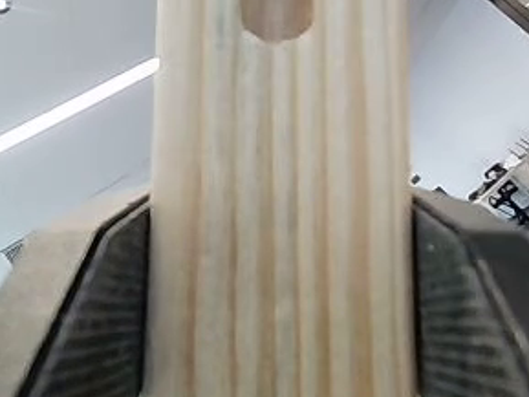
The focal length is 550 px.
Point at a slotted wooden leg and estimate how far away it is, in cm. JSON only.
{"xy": [280, 6], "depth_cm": 9.5}
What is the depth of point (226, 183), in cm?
8.5
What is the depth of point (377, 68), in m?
0.090
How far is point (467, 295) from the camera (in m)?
0.068
